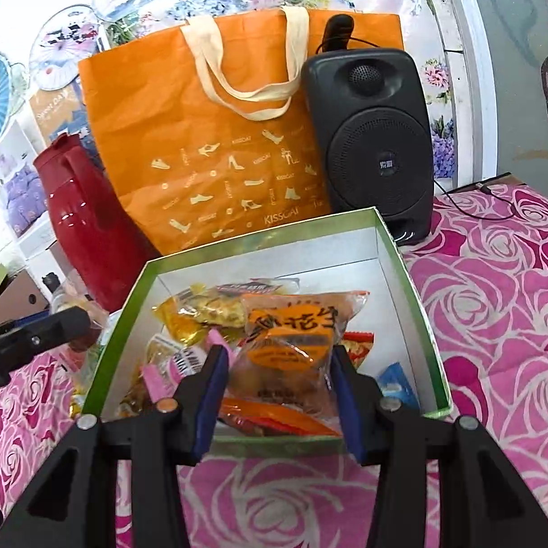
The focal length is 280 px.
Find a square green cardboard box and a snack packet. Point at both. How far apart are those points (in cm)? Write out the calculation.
Square green cardboard box: pixel (344, 252), depth ~ 29.7 cm
Snack packet: pixel (284, 357), depth ~ 10.2 cm
Difference across the image ~ 9.5 cm
Depth difference = 29.7 - 10.2 = 19.5 cm
Total distance = sqrt(difference across the image**2 + depth difference**2) = sqrt(9.5**2 + 19.5**2) = 21.7 cm
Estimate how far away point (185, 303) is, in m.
0.281
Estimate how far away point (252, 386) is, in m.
0.111
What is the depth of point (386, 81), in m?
0.193
